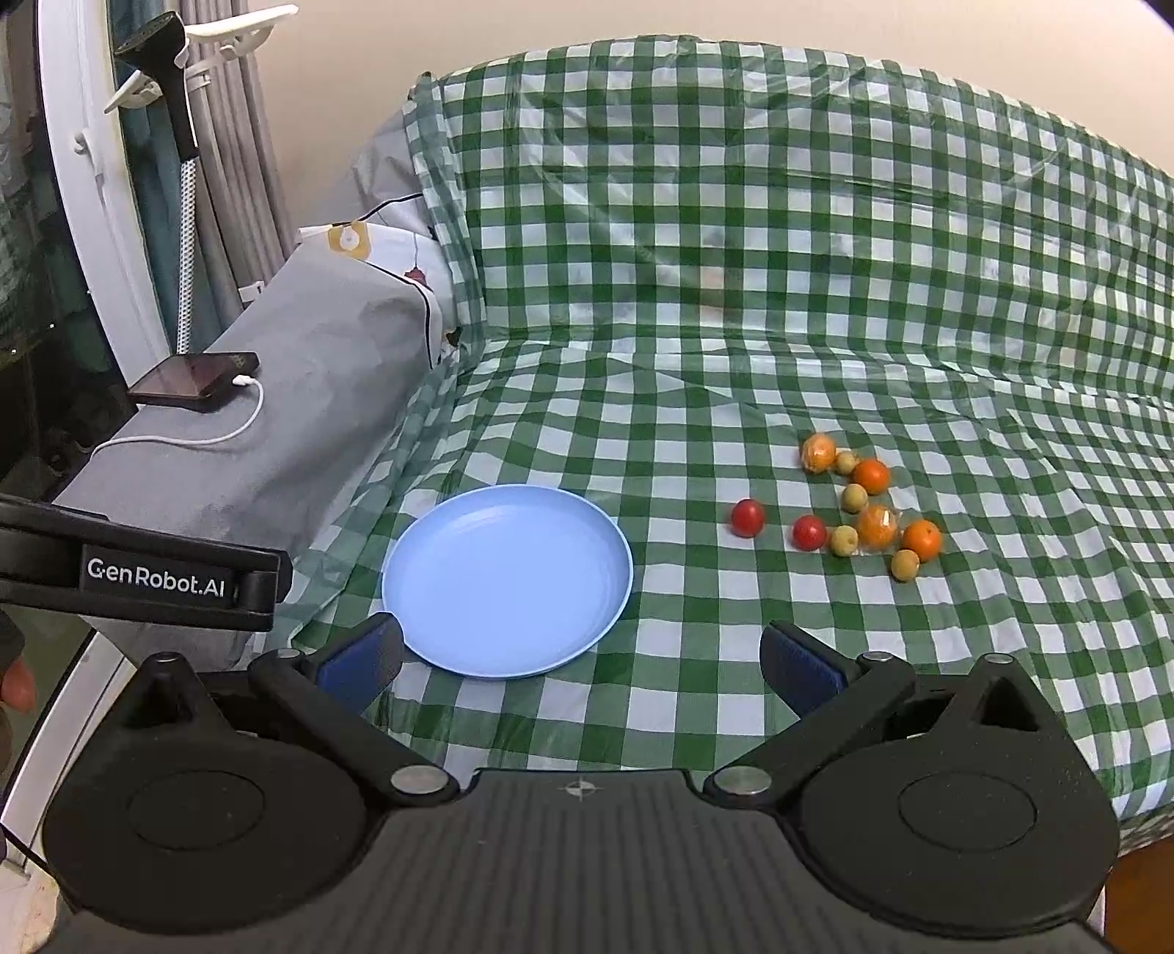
For a 80 mm opening, is the empty light blue plate narrow enough? -> No
Guess how far the empty light blue plate is from the lens. A rough figure will do. -> Around 443 mm
Camera distance of the black phone? A rough figure will do. -> Around 402 mm
how far apart the empty light blue plate @ x=507, y=580 and the black phone @ x=194, y=379
A rough figure will do. -> Around 343 mm
